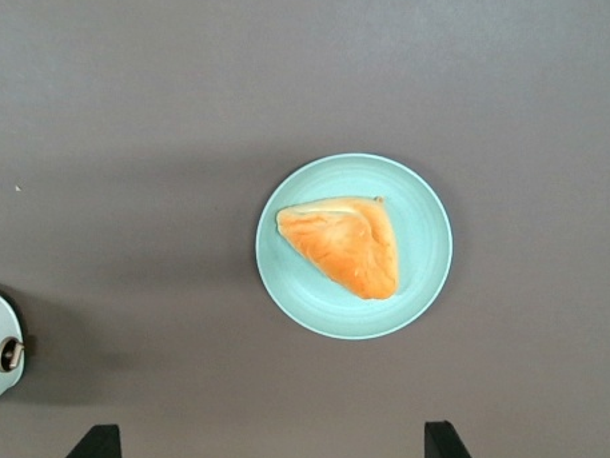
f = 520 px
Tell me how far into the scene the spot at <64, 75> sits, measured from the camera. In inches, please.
About 20.5 in.
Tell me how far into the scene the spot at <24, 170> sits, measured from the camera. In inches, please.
About 21.6 in.
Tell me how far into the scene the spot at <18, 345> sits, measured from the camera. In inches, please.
About 22.4 in.
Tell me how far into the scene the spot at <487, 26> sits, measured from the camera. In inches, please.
About 19.0 in.
